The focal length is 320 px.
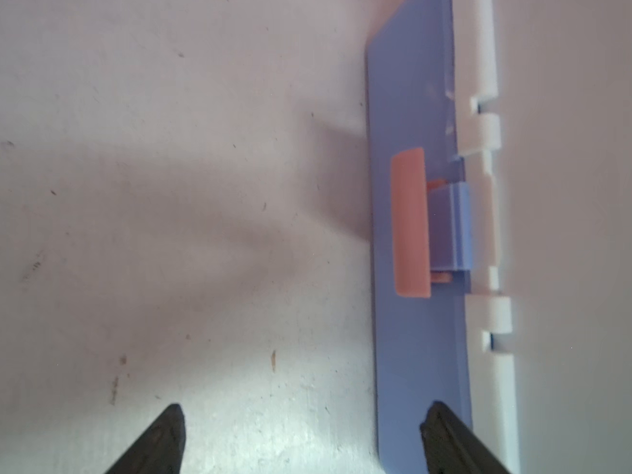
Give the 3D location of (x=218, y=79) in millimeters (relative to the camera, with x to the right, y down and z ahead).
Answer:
(-48, -73, 159)

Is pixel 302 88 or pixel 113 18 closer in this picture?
pixel 113 18

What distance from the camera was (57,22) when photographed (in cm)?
13.0

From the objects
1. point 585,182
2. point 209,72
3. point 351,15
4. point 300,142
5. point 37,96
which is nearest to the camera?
point 585,182

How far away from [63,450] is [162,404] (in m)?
0.035

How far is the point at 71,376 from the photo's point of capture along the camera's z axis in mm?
120

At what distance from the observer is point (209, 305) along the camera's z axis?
0.147 metres

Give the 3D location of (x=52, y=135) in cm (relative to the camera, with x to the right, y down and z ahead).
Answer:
(-10.6, -3.8, 12.5)

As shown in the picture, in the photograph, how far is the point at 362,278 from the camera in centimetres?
18.8

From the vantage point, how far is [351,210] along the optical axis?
18.9cm

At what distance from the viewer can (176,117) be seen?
14.8 centimetres

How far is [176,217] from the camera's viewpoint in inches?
5.67

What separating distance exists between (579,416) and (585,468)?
0.047 feet

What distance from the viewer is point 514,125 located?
0.384 ft

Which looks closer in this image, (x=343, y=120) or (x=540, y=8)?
(x=540, y=8)

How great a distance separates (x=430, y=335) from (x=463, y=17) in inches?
4.76

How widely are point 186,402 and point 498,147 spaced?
0.158 meters

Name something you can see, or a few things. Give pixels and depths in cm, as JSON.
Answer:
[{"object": "pink latch", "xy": [411, 223], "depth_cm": 11.9}]
